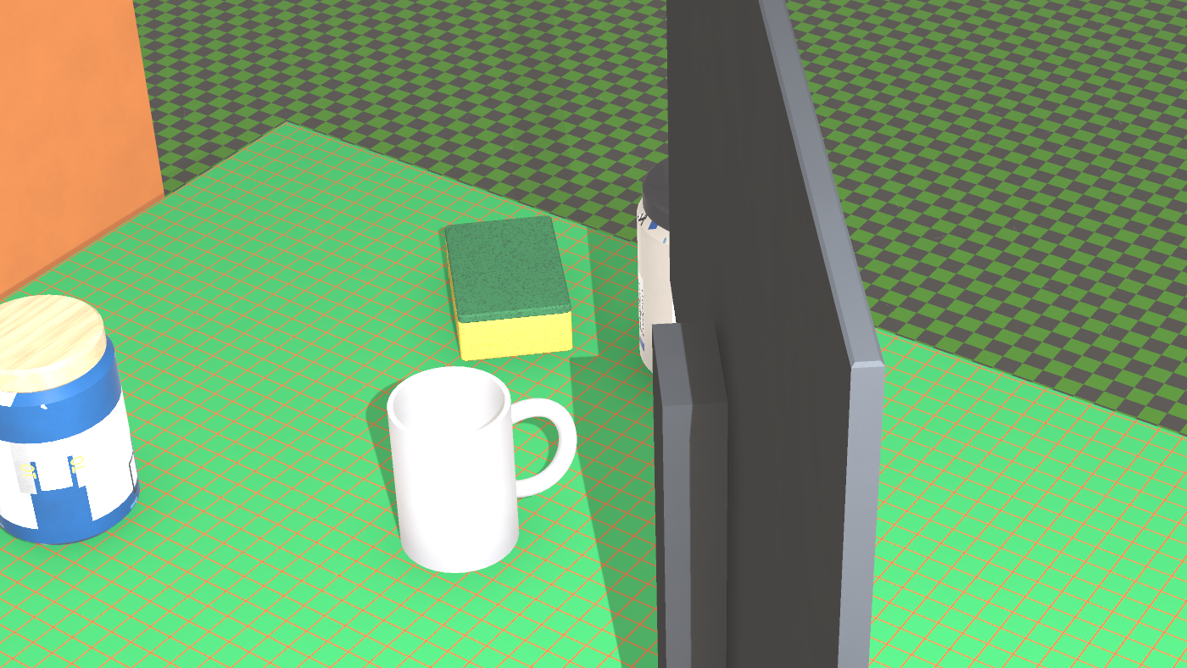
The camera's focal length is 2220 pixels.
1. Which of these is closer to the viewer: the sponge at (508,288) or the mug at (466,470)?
The mug.
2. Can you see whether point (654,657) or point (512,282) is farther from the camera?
Point (512,282).
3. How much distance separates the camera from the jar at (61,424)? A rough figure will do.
1.2 meters.
